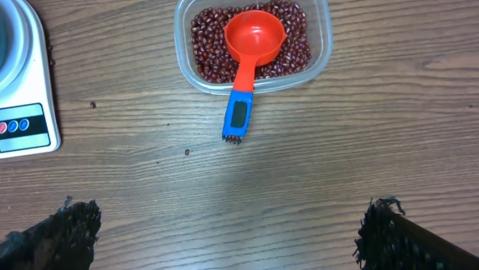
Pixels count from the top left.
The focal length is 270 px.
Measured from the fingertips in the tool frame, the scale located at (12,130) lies 11.0 in to the left, 3.3 in down and 9.0 in forward.
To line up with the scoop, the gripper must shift right.
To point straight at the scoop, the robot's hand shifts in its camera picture up.
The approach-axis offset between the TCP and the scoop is 10.0 in.
